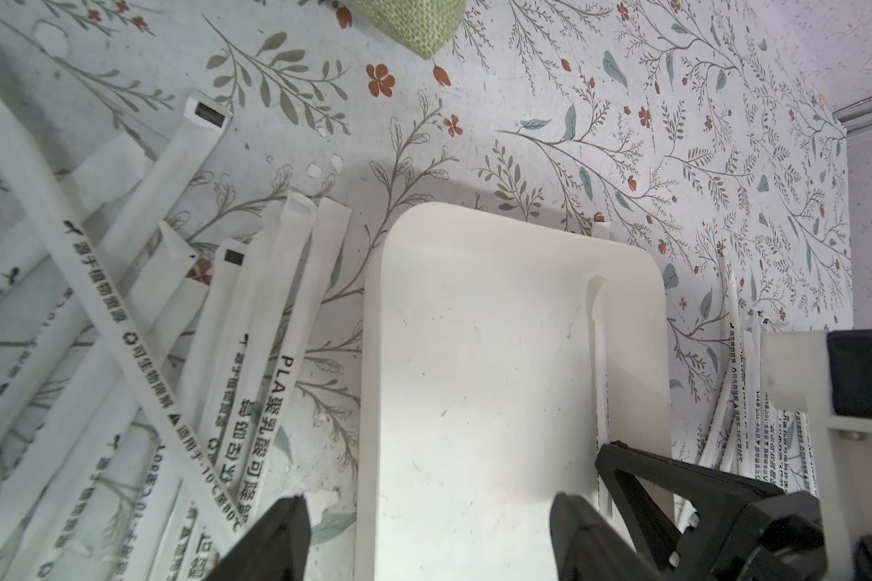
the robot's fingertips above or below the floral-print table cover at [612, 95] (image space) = Below.
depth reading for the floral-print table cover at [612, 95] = 293 millimetres.
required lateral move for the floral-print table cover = Right.
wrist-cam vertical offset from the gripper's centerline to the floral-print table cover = 87 millimetres up.
